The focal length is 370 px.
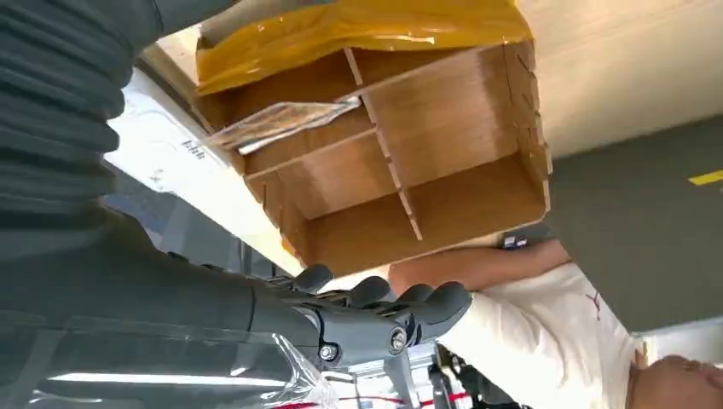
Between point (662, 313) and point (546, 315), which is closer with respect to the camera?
point (662, 313)

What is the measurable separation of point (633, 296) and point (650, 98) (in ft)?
0.821

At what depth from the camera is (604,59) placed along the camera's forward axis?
34.3 centimetres

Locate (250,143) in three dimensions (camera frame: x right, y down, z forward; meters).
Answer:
(-0.074, -0.042, 0.243)

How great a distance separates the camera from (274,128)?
0.233 m

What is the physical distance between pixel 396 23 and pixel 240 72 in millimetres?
95

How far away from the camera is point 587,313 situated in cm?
63.8

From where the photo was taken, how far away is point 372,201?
12.78 inches

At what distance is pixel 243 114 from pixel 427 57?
124mm

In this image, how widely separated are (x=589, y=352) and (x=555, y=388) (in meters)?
0.091

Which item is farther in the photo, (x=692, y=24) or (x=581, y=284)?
(x=581, y=284)

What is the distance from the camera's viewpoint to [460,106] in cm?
27.7

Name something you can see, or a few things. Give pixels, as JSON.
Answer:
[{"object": "clear sleeve", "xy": [282, 123]}]

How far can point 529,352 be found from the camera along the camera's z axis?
58.6cm

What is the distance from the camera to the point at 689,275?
0.918 feet

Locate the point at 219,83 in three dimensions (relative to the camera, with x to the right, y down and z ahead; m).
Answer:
(-0.086, -0.075, 0.221)

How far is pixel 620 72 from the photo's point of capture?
1.184 feet

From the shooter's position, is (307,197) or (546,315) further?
(546,315)
